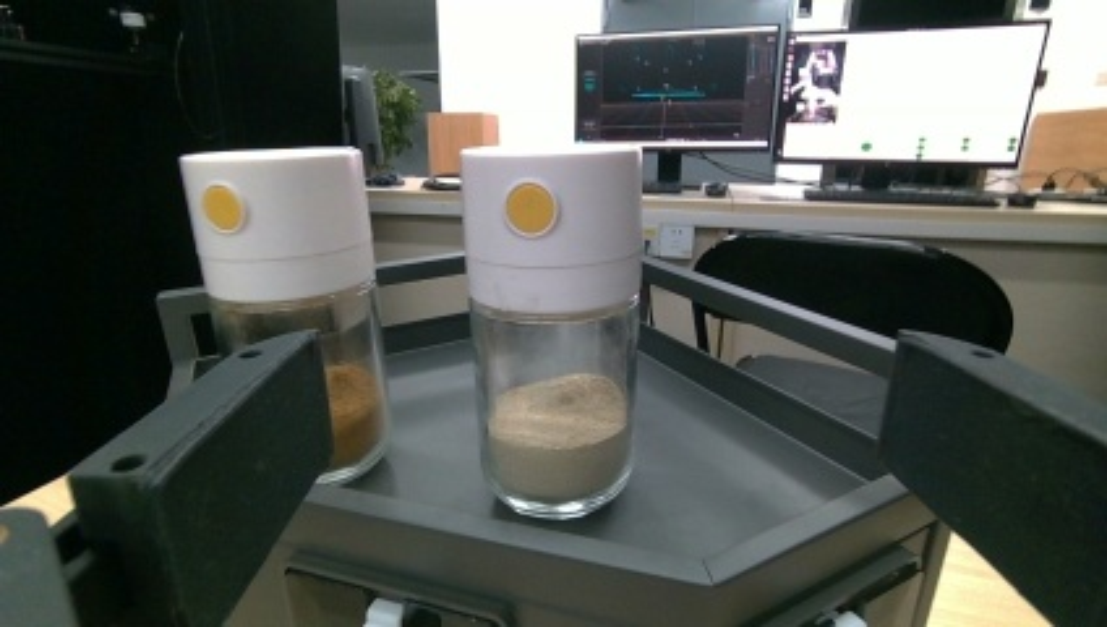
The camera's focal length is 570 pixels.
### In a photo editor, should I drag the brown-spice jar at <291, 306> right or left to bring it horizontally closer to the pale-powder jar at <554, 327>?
Right.

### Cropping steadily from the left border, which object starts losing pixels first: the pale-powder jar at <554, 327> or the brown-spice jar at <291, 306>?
The brown-spice jar.

